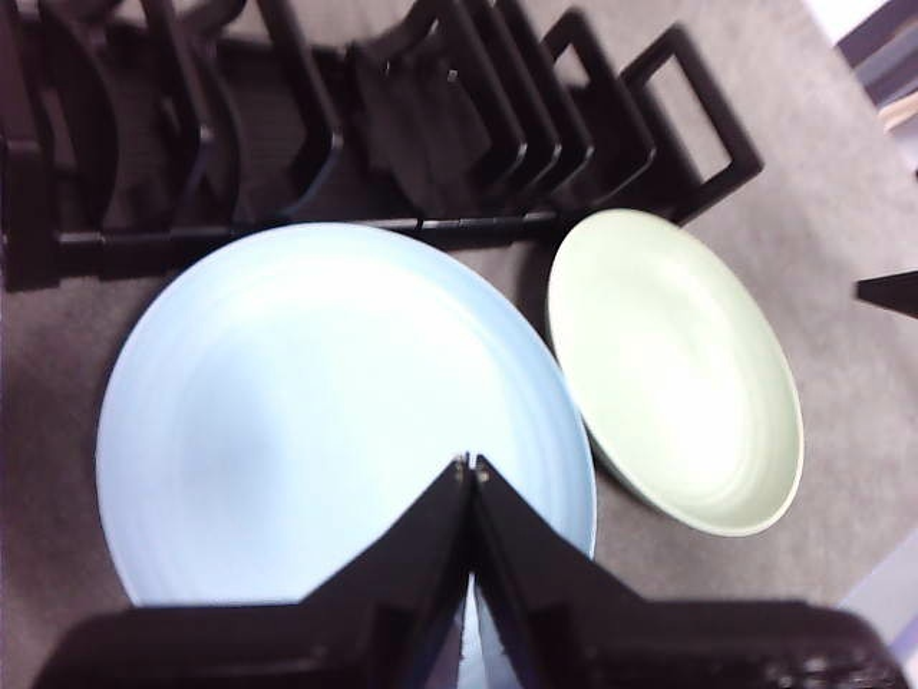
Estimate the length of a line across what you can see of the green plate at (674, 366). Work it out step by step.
Physical span ≈ 19.9 cm
Edges: (607, 211), (747, 534)
Apparent span = √((747 − 607)² + (534 − 211)²) = 352 px
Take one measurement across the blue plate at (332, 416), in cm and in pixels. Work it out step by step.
Physical span ≈ 19.6 cm
Edges: (96, 444), (559, 372)
Apparent span = √((559 − 96)² + (444 − 372)²) = 469 px
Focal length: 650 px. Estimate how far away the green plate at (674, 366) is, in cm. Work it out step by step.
Distance from the camera = focal length × physical span ÷ apparent span = 650 × 19.9 ÷ 352 = 36.7 cm
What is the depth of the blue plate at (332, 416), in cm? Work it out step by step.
Distance from the camera = focal length × physical span ÷ apparent span = 650 × 19.6 ÷ 469 = 27.2 cm
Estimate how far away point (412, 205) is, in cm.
32.2
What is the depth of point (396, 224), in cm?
31.4
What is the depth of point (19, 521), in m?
0.204
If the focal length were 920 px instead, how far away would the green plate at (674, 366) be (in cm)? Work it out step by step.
Distance from the camera = focal length × physical span ÷ apparent span = 920 × 19.9 ÷ 352 = 52.0 cm
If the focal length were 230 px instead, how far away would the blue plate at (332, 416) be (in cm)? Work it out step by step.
Distance from the camera = focal length × physical span ÷ apparent span = 230 × 19.6 ÷ 469 = 9.6 cm
